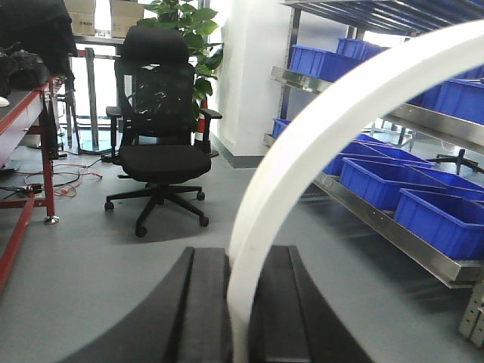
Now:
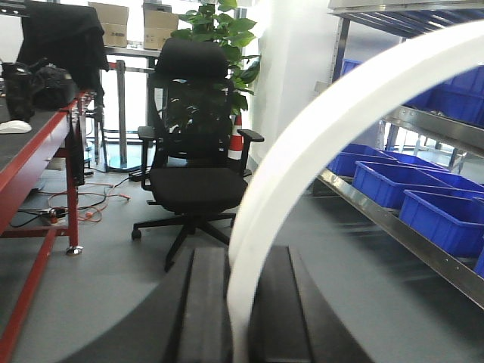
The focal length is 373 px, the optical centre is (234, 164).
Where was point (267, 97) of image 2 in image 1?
[230, 82]
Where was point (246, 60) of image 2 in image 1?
[210, 48]
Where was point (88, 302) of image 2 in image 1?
[65, 261]
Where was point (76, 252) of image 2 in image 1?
[53, 221]
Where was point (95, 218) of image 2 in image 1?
[70, 194]
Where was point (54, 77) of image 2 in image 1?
[26, 60]
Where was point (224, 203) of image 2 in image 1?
[186, 173]
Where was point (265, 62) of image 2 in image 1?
[227, 49]
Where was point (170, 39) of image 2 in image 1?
[134, 27]
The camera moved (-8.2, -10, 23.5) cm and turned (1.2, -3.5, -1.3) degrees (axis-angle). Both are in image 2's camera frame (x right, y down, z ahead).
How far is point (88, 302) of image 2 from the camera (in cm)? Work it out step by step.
In image 1: (65, 261)
Lens distortion: small
Without the rotation = (65, 261) rotated by (-1.2, 3.5, 1.3) degrees = (89, 263)
Parallax in y = 263 - 302 = -39 px
Pixels from centre = 263 - 164 = 99 px
Depth = (focal length × move down - pixels from centre × move ahead) / parallax = (373 × (-10) - 99 × 23.5) / (-39) = (-3730 - 2326.5) / (-39) = -6056.5 / (-39) = 155.3 cm
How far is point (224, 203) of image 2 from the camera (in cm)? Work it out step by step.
In image 1: (186, 173)
Lens distortion: small
Without the rotation = (186, 173) rotated by (-1.2, 3.5, 1.3) degrees = (209, 180)
Parallax in y = 180 - 203 = -23 px
Pixels from centre = 180 - 164 = 16 px
Depth = (focal length × move down - pixels from centre × move ahead) / parallax = (373 × (-10) - 16 × 23.5) / (-23) = (-3730 - 376) / (-23) = -4106 / (-23) = 178.5 cm
